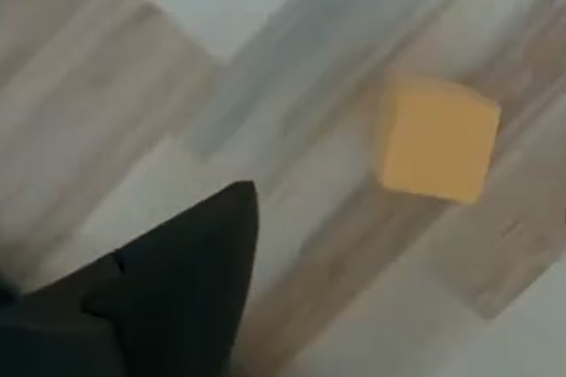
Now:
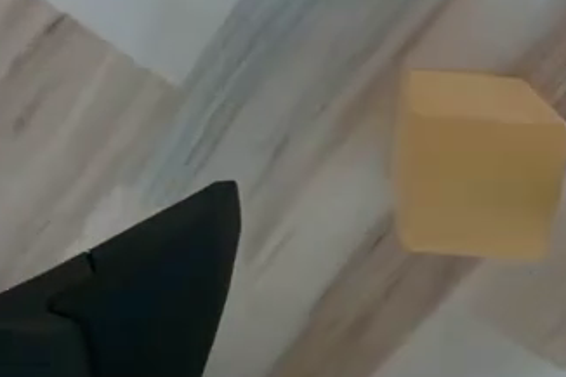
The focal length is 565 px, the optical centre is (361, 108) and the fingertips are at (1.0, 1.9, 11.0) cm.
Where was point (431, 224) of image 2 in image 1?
[402, 170]
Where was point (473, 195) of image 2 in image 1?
[432, 152]
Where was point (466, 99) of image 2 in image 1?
[432, 89]
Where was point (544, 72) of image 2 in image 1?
[488, 82]
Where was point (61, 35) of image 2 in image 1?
[145, 19]
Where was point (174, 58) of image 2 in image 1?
[224, 45]
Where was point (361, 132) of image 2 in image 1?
[353, 115]
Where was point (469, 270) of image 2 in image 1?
[424, 229]
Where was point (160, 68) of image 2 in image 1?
[213, 51]
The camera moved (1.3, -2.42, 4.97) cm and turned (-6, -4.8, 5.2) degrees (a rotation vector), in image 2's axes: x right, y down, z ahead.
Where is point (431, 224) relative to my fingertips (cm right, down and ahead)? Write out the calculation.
In image 1: (402, 170)
Lens distortion: small
With the camera's turn undone = (402, 170) rotated by (6, 4.8, -5.2) degrees = (452, 105)
Parallax in y = 105 - 224 = -119 px
Pixels from centre = 105 - 108 = -3 px
Depth = (focal length · move down - pixels from centre · move ahead) / parallax = (565 · (-2.42) - (-3) · 4.97) / (-119) = (-1367.3 - (-14.91)) / (-119) = -1352.39 / (-119) = 11.4 cm
Right of the camera = (x - centre x) · depth / focal length = (431 - 361) · 11.4 / 565 = 1.4 cm
Down from the camera = (y - centre y) · depth / focal length = (224 - 108) · 11.4 / 565 = 2.3 cm
Offset = (right, down, depth) - fingertips = (1.4, 2.3, 11.4) - (1.0, 1.9, 11.0) = (0.4, 0.4, 0.4) cm
Between the fingers? yes
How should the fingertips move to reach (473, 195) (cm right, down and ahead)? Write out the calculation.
In image 1: (432, 152)
Lens distortion: small
With the camera's turn undone = (432, 152) rotated by (6, 4.8, -5.2) degrees = (482, 84)
Parallax in y = 84 - 195 = -111 px
Pixels from centre = 84 - 108 = -24 px
Depth = (focal length · move down - pixels from centre · move ahead) / parallax = (565 · (-2.42) - (-24) · 4.97) / (-111) = (-1367.3 - (-119.28)) / (-111) = -1248.02 / (-111) = 11.2 cm
Right of the camera = (x - centre x) · depth / focal length = (473 - 361) · 11.2 / 565 = 2.2 cm
Down from the camera = (y - centre y) · depth / focal length = (195 - 108) · 11.2 / 565 = 1.7 cm
Offset = (right, down, depth) - fingertips = (2.2, 1.7, 11.2) - (1.0, 1.9, 11.0) = (1.2, -0.2, 0.2) cm
Between the fingers? yes
